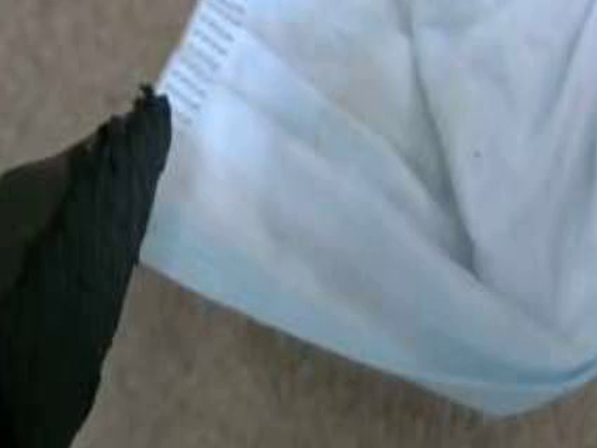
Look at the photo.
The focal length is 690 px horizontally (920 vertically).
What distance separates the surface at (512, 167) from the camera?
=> 5.3 inches
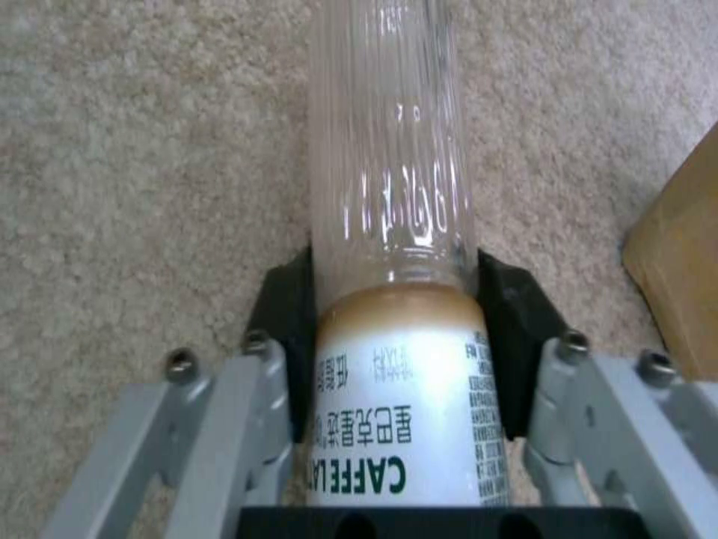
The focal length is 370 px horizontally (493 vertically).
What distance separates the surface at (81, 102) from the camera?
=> 4.3 inches
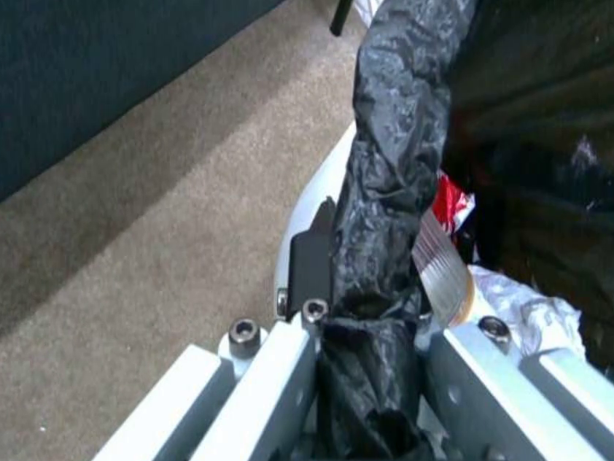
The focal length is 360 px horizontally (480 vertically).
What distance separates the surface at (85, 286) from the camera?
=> 16.8 inches
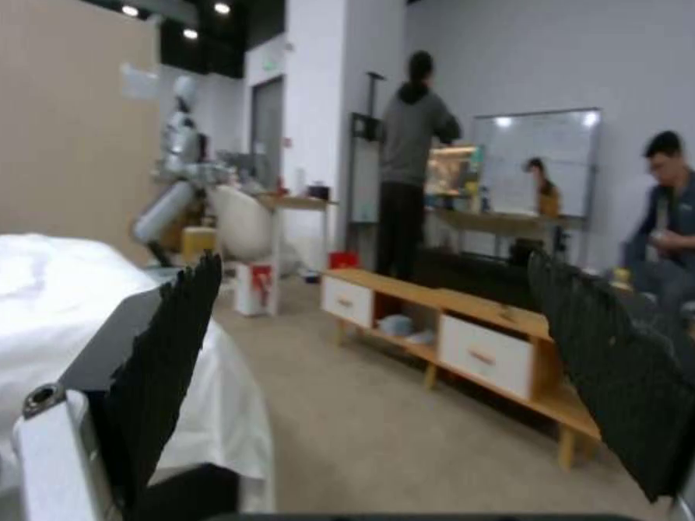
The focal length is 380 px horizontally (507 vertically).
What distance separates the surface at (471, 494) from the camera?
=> 51.2 inches
